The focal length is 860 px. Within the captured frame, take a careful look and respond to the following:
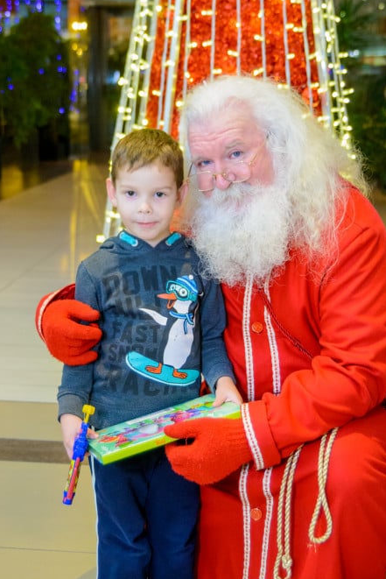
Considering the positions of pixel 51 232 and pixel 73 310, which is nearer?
pixel 73 310

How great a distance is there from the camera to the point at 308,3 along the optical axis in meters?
3.64

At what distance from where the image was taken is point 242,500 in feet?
6.26

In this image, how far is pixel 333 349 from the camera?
1.80 m

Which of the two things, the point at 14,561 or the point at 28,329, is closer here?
the point at 14,561

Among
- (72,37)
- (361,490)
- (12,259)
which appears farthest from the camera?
(72,37)

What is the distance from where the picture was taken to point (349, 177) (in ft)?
6.78

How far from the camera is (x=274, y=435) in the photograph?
1771 mm

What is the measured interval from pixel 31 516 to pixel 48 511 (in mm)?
54

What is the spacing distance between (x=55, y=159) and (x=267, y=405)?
516 inches

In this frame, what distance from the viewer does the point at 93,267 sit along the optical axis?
77.3 inches

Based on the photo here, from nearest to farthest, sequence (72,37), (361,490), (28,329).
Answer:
1. (361,490)
2. (28,329)
3. (72,37)

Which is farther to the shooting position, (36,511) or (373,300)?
(36,511)

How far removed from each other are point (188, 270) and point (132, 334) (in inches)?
7.8

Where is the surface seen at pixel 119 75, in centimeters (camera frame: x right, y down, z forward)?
(-122, -354, 1421)

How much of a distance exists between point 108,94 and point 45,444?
12.6 metres

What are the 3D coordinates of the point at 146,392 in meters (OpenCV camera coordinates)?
(-0.10, 0.23, 1.92)

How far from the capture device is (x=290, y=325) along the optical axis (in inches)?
76.4

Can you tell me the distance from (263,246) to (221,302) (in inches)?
7.3

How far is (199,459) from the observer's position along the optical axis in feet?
5.75

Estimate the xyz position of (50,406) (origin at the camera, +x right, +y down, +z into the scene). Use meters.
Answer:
(-0.58, 0.47, 3.48)

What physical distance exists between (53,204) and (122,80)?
5373mm

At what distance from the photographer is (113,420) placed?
1940 millimetres
